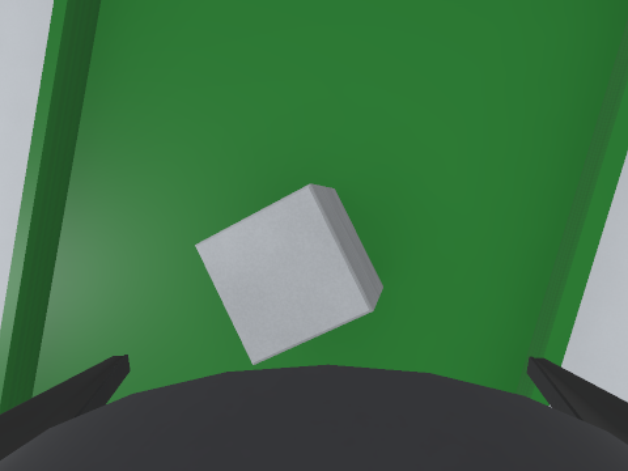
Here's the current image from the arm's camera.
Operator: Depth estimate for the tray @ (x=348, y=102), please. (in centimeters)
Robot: 16.3 cm
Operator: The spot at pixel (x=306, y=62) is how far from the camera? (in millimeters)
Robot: 165 mm
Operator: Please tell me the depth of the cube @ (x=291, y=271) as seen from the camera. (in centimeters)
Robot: 13.0 cm
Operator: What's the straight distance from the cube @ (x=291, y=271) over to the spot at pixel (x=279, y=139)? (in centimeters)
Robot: 6.1 cm
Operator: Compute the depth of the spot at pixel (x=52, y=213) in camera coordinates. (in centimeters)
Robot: 18.7 cm
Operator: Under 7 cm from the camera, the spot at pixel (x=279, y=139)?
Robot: nope
